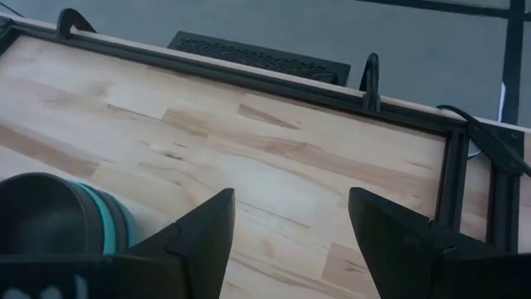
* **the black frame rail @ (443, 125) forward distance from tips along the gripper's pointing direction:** 25cm
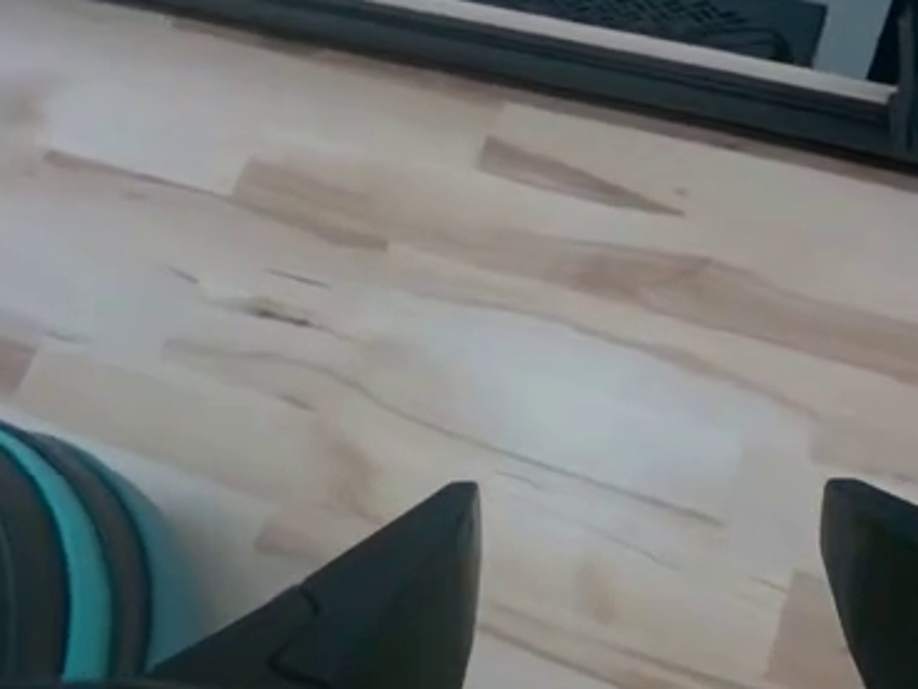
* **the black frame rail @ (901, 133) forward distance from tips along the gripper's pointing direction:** 26cm
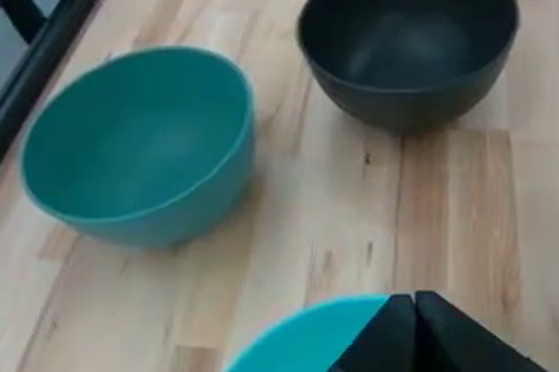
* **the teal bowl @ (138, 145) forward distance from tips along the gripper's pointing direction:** 30cm
